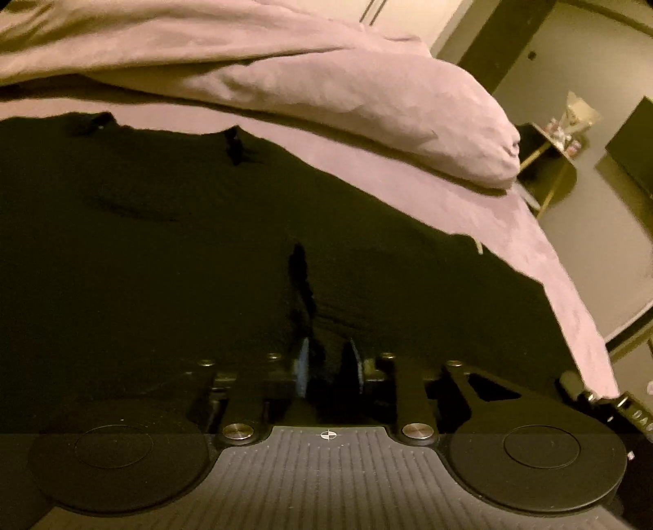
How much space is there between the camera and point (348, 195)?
0.263 metres

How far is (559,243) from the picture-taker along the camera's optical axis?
162.0cm

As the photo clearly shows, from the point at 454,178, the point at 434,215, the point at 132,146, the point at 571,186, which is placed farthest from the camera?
the point at 571,186

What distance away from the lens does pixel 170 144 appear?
0.227 metres

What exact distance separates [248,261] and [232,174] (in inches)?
3.55

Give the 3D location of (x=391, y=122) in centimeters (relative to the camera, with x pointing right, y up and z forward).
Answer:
(8.1, 19.1, 34.9)

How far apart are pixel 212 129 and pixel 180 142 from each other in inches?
2.36

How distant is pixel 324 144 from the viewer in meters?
0.342

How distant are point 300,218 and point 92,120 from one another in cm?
23.2

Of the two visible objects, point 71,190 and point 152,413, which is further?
point 71,190

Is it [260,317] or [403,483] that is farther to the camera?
[260,317]

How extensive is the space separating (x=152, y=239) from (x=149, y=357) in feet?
0.256

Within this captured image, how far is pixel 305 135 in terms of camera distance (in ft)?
1.110

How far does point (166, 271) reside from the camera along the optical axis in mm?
158

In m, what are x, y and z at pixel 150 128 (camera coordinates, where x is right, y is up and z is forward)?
(-0.177, 0.148, 0.251)

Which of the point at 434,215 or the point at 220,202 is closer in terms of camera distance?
the point at 220,202

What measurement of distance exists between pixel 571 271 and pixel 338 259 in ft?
6.550

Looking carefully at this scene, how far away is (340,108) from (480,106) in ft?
0.800

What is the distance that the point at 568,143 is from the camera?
4.321ft

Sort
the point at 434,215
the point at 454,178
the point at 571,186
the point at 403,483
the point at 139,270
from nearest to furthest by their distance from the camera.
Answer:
the point at 403,483 < the point at 139,270 < the point at 434,215 < the point at 454,178 < the point at 571,186

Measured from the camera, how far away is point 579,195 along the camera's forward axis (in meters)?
1.474

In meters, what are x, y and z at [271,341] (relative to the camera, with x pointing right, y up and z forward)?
(-0.028, -0.034, 0.156)

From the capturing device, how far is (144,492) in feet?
0.127
